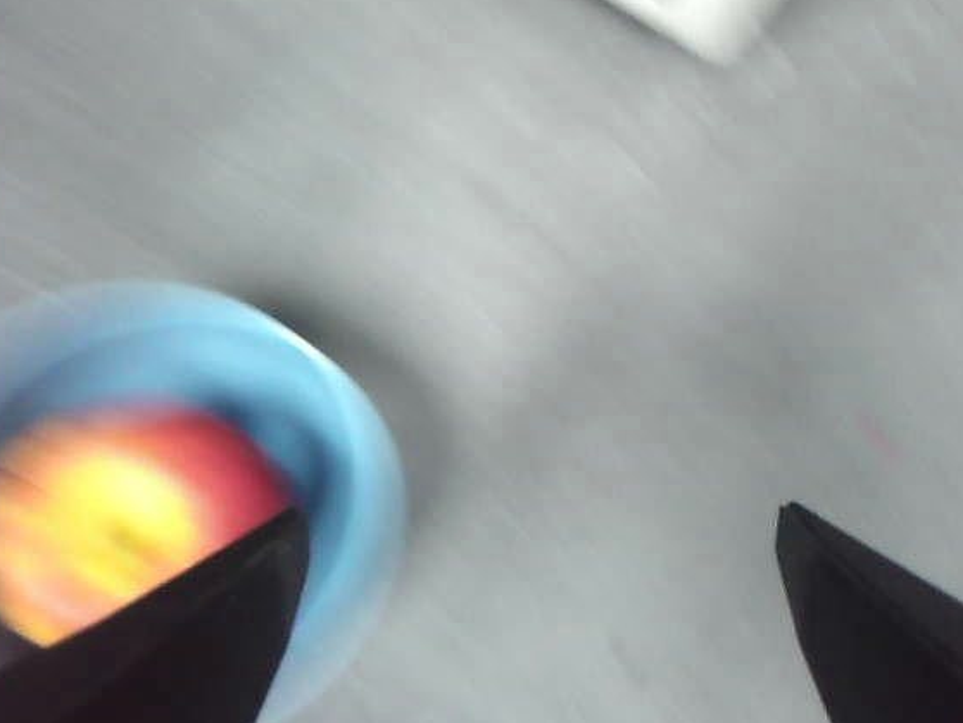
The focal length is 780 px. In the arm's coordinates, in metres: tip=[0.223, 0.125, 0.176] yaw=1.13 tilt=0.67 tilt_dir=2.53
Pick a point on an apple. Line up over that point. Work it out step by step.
Apple: pixel (109, 501)
Spot straight below the gripper: (480, 553)
Offset right in the picture: about -0.096 m
Offset up in the picture: about 0.010 m
Picture right, in the arm's axes = (cos(yaw), sin(yaw)) = (cos(1.13), sin(1.13)) = (0.427, 0.904)
Picture up, in the arm's axes = (-sin(yaw), cos(yaw)) = (-0.904, 0.427)
Move = offset right * picture right + offset up * picture up = -0.096 * (0.427, 0.904) + 0.010 * (-0.904, 0.427) = (-0.050, -0.083) m
Target = tip + move = (0.223, 0.125) + (-0.050, -0.083) = (0.173, 0.042) m
Distance to move = sqrt((-0.050)^2 + (-0.083)^2) = 0.097 m
Already lined up (within 0.02 m)? 0.097 >= 0.02, so no
